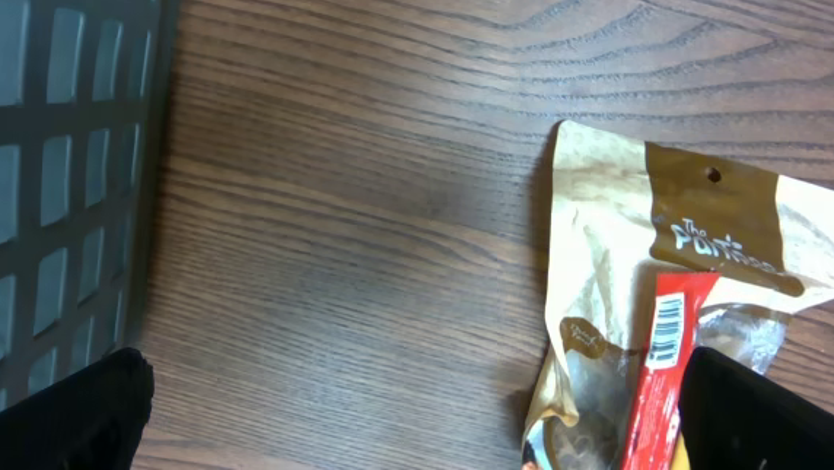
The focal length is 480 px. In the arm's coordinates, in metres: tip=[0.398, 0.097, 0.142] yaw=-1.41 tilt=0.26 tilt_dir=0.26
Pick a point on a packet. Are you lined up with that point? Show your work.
Packet: pixel (664, 209)
Going straight down, the gripper lands at: (412, 217)
Gap right in the picture ≈ 0.113 m
Gap up in the picture ≈ 0.010 m
Picture right, in the arm's axes = (cos(yaw), sin(yaw)) = (cos(-1.41), sin(-1.41)) = (0.160, -0.987)
Picture up, in the arm's axes = (-sin(yaw), cos(yaw)) = (0.987, 0.160)
Move = gap right · picture right + gap up · picture up = 0.113 · (0.160, -0.987) + 0.010 · (0.987, 0.160) = (0.028, -0.110) m
New position = tip + move = (0.398, 0.097) + (0.028, -0.110) = (0.426, -0.013) m
Distance to move = √(0.028² + (-0.110)²) = 0.114 m
Lined up (within 0.02 m)? 0.114 ≥ 0.02, so no
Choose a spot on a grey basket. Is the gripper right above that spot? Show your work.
Grey basket: pixel (59, 10)
Going straight down, the gripper lands at: (412, 217)
Gap right in the picture ≈ -0.105 m
Gap up in the picture ≈ 0.081 m
Picture right, in the arm's axes = (cos(yaw), sin(yaw)) = (cos(-1.41), sin(-1.41)) = (0.160, -0.987)
Picture up, in the arm's axes = (-sin(yaw), cos(yaw)) = (0.987, 0.160)
Move = gap right · picture right + gap up · picture up = -0.105 · (0.160, -0.987) + 0.081 · (0.987, 0.160) = (0.063, 0.117) m
New position = tip + move = (0.398, 0.097) + (0.063, 0.117) = (0.461, 0.214) m
Distance to move = √(0.063² + 0.117²) = 0.133 m
Lined up (within 0.02 m)? 0.133 ≥ 0.02, so no
